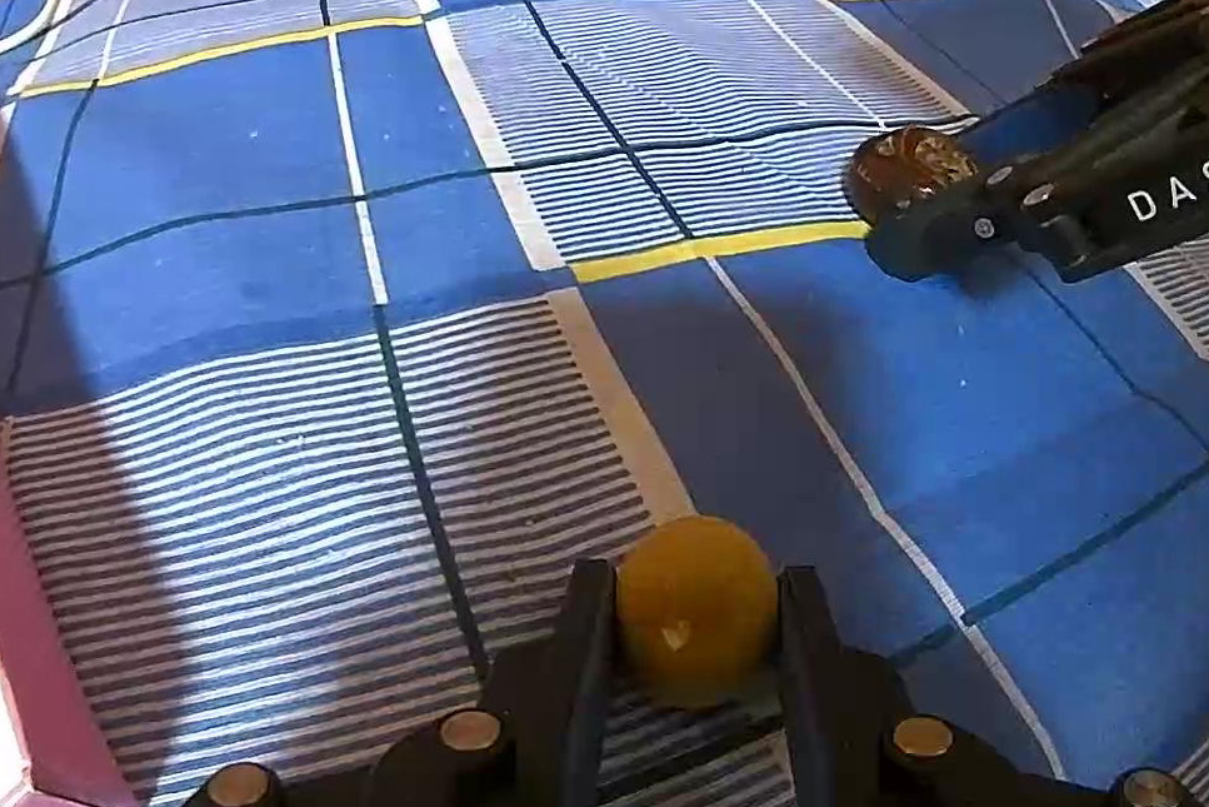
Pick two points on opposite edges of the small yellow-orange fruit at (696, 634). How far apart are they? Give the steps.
Actual span: about 3.0 cm
Edge pixels: (696, 514), (696, 711)
Apparent span = 711 - 514 = 197 px
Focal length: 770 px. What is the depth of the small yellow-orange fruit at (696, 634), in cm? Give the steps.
Distance from the camera = focal length * actual span / apparent span = 770 * 3.0 / 197 = 11.7 cm
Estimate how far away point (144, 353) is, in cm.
14.0
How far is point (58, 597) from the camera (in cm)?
10.1
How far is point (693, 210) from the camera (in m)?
0.201
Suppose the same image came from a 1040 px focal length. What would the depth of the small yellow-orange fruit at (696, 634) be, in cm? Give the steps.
Distance from the camera = focal length * actual span / apparent span = 1040 * 3.0 / 197 = 15.8 cm
